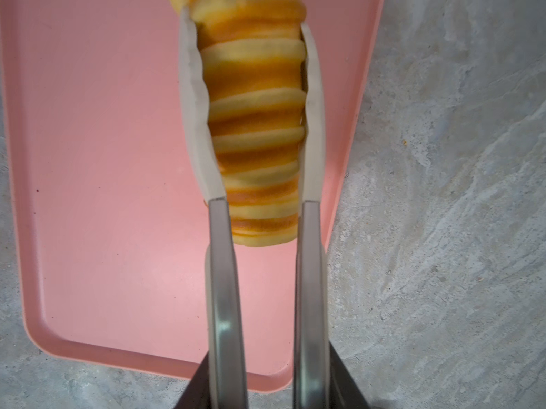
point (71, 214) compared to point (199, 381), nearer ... point (199, 381)
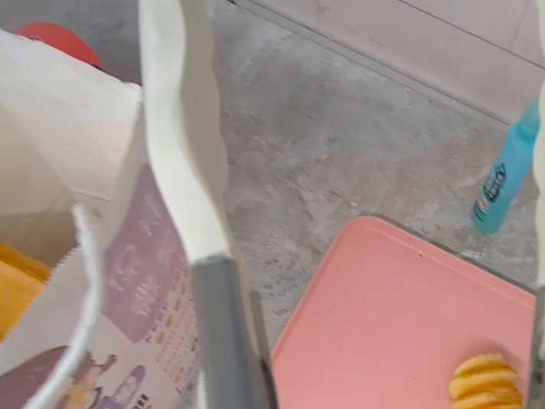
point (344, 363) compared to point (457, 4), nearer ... point (344, 363)
